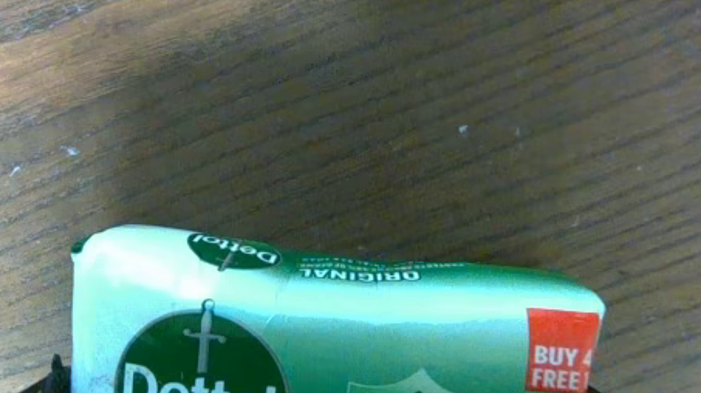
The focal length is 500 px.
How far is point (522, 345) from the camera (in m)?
0.071
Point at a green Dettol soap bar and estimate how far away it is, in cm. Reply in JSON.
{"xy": [299, 379], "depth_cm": 7.1}
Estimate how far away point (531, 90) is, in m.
0.099
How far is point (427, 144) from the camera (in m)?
0.101
